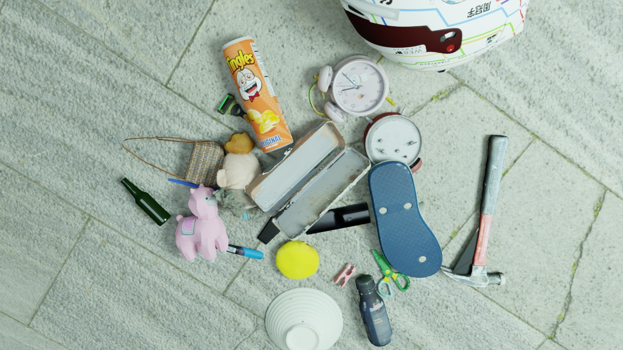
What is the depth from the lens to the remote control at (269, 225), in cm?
95.0
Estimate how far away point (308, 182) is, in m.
0.797
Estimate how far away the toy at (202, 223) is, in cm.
90.9
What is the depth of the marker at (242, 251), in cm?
96.9
